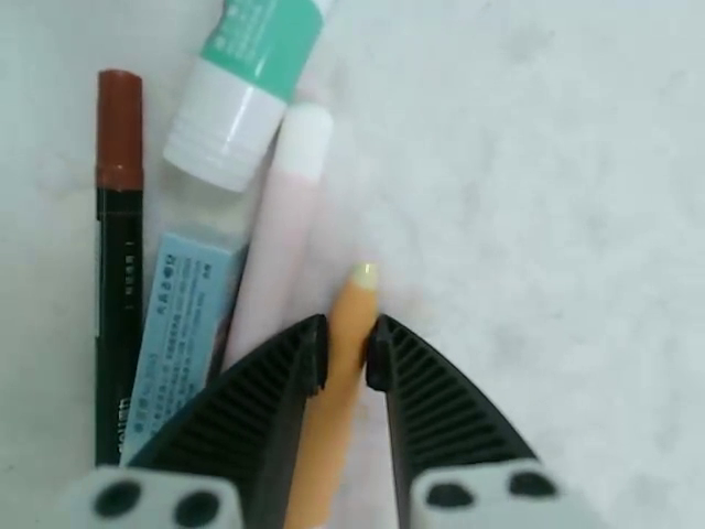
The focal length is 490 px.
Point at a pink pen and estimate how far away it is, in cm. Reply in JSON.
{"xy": [281, 244], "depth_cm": 13.3}
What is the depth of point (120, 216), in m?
0.130
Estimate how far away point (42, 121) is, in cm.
13.5
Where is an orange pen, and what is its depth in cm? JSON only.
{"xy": [342, 364], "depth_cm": 13.2}
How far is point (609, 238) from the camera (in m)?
0.142
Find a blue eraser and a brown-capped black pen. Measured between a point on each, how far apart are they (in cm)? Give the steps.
Blue eraser: at (176, 320), depth: about 12.9 cm
Brown-capped black pen: at (116, 265), depth: about 13.1 cm
Difference across the image: about 2.2 cm
Depth difference = 13.1 - 12.9 = 0.2 cm
Distance = sqrt(difference across the image^2 + depth difference^2) = sqrt(2.2^2 + 0.2^2) = 2.2 cm
